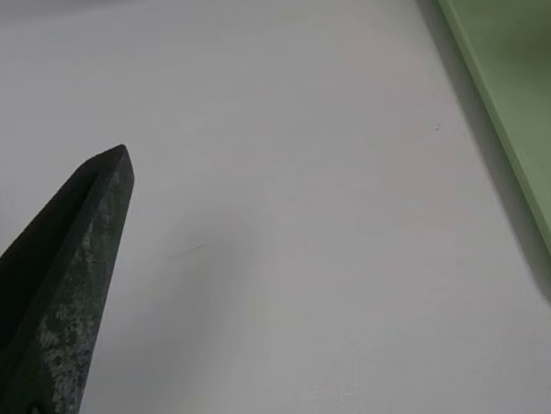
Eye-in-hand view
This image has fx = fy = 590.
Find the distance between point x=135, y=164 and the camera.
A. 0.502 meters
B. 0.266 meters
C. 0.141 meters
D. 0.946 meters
B.
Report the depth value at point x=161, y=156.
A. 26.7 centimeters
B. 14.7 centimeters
A.
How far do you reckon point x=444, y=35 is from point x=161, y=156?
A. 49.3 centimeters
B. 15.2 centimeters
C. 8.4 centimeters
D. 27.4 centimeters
B.
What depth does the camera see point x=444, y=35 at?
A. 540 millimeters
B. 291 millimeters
B.
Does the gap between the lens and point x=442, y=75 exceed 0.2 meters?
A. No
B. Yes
B.
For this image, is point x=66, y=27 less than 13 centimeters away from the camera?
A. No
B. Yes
A.
